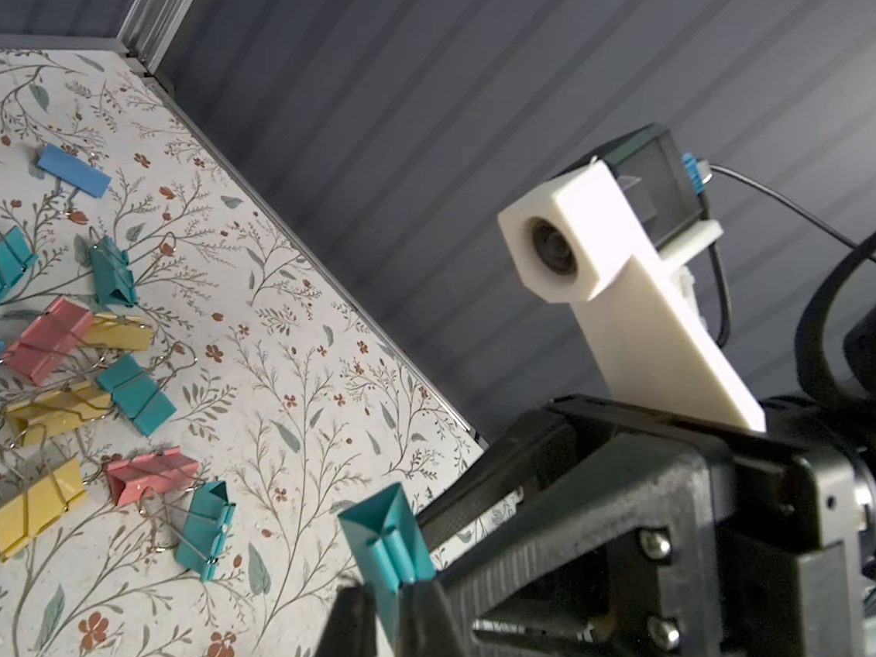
Query: Which is the closer of the blue clip seen at (379, 524) and the pink clip seen at (157, 473) to the gripper's fingertips?
1) the pink clip 2) the blue clip
Result: 2) the blue clip
Query: The teal clip seen at (136, 393) right of hand?
1) Yes 2) No
Result: 2) No
Query: So to get the teal clip seen at (136, 393) to the blue clip seen at (379, 524), are we moving it closer to the camera or farther from the camera?
1) farther 2) closer
Result: 2) closer
